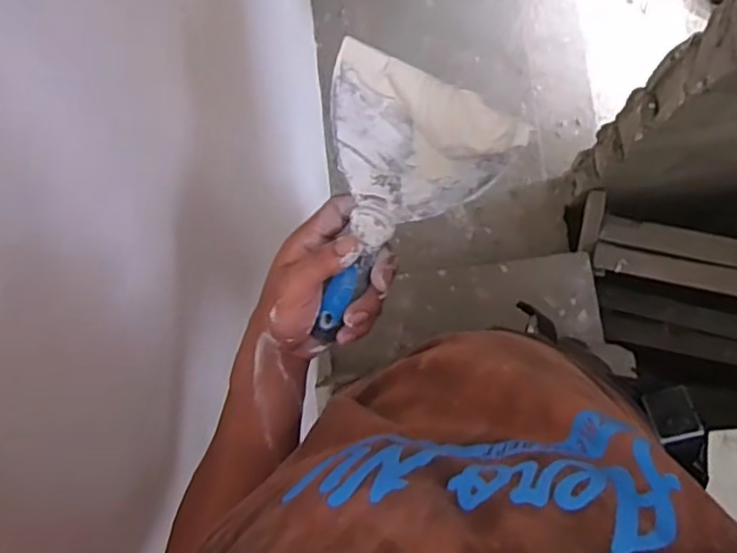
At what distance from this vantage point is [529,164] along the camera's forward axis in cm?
219.4

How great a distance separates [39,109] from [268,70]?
154.8 cm

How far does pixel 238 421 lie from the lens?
1.720ft

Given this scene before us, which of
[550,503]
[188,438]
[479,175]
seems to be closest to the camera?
[550,503]

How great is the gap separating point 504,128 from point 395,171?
0.08 meters

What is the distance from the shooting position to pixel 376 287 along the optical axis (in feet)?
1.61

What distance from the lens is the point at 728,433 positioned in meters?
1.21

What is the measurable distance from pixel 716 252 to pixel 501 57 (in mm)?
1029

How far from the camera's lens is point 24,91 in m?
0.51

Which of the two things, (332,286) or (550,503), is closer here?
(550,503)

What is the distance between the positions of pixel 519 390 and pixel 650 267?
1.54 m

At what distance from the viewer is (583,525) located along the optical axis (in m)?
0.28

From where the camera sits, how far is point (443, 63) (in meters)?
2.37

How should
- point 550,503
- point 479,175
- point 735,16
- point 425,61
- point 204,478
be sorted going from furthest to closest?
point 425,61 > point 735,16 > point 204,478 > point 479,175 > point 550,503

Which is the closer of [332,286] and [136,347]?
[332,286]

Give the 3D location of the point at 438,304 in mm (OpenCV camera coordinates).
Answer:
(181, 72, 1689)

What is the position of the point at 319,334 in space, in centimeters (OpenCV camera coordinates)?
(-3.9, 4.6, 51.7)

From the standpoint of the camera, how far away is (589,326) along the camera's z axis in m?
1.75

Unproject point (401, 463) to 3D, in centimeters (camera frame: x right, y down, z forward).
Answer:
(1.7, 9.7, 34.2)

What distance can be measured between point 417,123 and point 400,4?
2.12 metres

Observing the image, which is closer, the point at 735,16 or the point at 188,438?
the point at 188,438

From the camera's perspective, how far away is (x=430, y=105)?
1.488 feet

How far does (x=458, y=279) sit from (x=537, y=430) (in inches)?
52.79
